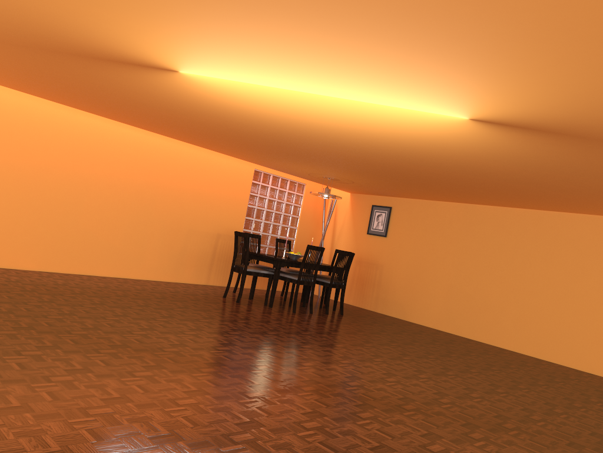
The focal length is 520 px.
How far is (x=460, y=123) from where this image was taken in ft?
10.4

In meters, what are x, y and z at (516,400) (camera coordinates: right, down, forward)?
(1.53, 1.24, 3.73)

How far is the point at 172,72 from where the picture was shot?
3.25 m

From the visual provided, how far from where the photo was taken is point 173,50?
281cm

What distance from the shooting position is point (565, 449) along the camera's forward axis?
110 inches

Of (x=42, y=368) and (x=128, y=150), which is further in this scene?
(x=128, y=150)

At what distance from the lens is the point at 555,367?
18.4 ft

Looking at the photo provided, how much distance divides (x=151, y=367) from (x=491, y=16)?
2.37 metres

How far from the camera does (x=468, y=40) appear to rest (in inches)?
79.2

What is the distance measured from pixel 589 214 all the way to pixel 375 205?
2.97m

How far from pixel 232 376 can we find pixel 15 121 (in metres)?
3.84

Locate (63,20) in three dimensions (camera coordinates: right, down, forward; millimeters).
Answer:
(-1207, -1045, 2653)

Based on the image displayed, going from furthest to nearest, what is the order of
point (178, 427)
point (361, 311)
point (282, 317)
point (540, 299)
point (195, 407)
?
point (361, 311) → point (540, 299) → point (282, 317) → point (195, 407) → point (178, 427)

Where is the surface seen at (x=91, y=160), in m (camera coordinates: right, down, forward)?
(-2.34, -0.73, 5.81)

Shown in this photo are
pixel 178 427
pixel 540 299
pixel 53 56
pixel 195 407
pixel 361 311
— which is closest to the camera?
pixel 178 427

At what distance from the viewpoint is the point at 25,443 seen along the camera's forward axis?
1.76 m

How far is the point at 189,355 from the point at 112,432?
130cm

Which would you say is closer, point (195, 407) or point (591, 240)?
point (195, 407)

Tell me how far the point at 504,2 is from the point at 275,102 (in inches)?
78.6

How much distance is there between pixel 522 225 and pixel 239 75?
461 centimetres

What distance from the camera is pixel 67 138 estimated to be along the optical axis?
561 centimetres

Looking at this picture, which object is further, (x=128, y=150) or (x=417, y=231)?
(x=417, y=231)

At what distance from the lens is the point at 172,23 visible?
7.91ft
